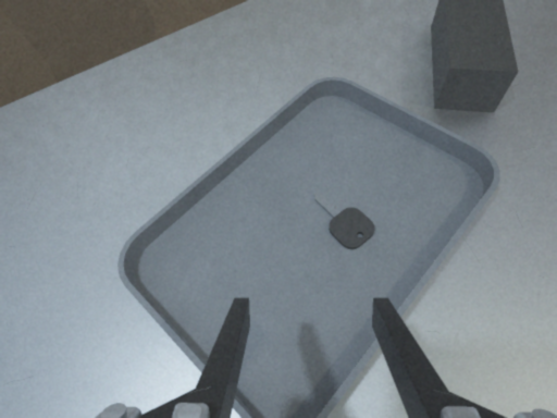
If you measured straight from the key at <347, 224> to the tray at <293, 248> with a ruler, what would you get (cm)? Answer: 4 cm
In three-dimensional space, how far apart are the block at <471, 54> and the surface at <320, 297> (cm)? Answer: 19 cm
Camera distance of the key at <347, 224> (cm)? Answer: 22 cm
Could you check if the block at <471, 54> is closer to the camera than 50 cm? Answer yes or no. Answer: yes
